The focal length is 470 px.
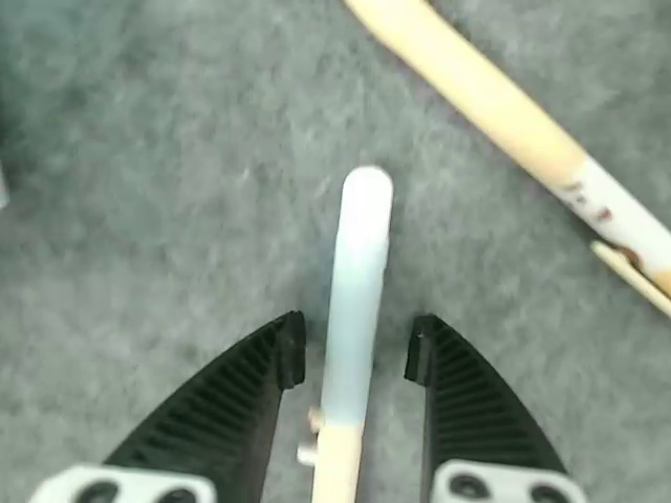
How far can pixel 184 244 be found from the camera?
120 millimetres

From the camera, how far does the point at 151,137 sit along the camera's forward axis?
0.372 ft

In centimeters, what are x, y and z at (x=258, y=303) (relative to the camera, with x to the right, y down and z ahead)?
(-2.3, 1.4, 12.5)

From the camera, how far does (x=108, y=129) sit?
0.372ft

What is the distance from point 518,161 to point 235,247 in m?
0.074

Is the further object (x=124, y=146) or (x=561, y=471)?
(x=124, y=146)

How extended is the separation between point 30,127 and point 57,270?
1.40 inches

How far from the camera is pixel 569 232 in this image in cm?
12.5

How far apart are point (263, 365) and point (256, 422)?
0.68 inches

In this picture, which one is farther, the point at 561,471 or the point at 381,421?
the point at 381,421

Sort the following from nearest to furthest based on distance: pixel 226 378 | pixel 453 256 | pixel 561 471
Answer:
pixel 561 471
pixel 226 378
pixel 453 256

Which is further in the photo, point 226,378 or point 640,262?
point 640,262

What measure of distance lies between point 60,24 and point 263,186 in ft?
0.189

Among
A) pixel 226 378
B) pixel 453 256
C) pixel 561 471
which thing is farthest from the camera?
pixel 453 256

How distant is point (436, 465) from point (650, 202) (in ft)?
0.290

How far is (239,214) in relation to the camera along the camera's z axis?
118 millimetres

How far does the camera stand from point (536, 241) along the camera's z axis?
123 millimetres

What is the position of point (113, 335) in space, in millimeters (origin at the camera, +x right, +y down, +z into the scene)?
(-61, 22, 126)

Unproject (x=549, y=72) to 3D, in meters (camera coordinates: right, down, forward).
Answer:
(0.048, -0.042, 0.111)

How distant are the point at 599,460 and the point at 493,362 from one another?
0.161 ft

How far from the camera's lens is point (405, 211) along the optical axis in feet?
0.391

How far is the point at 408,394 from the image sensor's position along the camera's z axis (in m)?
0.136

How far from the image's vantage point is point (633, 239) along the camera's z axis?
12.1 cm
